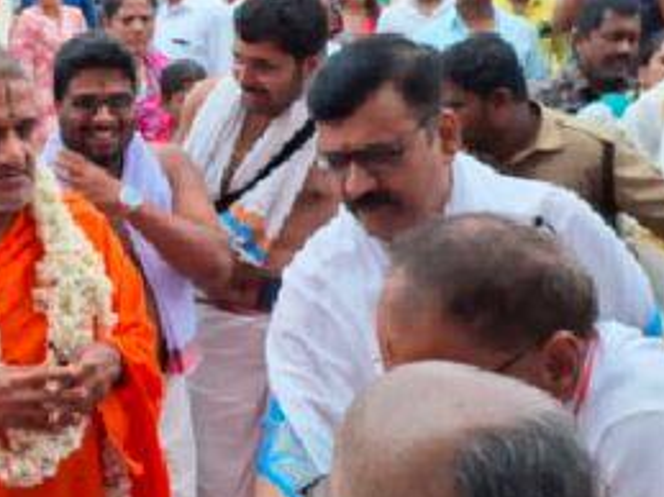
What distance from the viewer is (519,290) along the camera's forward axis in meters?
1.93

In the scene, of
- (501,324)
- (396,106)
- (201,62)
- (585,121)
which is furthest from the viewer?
(201,62)

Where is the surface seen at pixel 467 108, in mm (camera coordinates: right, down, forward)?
(322, -336, 3800)

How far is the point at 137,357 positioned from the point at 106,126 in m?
0.85

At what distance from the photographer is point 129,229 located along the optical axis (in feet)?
12.1

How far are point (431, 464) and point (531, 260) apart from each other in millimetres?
697

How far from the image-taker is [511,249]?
6.40ft

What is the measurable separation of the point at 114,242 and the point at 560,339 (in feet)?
4.65

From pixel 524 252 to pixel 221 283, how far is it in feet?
6.32

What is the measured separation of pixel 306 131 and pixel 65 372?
1.44 meters

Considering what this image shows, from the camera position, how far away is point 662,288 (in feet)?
13.3

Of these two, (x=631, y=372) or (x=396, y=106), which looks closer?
(x=631, y=372)

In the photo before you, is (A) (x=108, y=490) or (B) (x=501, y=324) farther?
(A) (x=108, y=490)

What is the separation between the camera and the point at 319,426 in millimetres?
2561

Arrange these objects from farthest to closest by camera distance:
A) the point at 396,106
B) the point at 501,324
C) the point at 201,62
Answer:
the point at 201,62 → the point at 396,106 → the point at 501,324

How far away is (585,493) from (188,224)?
2.46m

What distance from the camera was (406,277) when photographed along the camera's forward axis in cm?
196

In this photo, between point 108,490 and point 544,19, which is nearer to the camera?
point 108,490

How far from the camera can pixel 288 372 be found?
2664 mm

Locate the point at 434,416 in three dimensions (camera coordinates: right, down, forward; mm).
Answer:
(85, 142, 1313)

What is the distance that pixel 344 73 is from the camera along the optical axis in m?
2.77

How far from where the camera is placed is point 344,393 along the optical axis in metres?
2.65

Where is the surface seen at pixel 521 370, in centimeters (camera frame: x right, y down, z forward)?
(24, 15, 197)
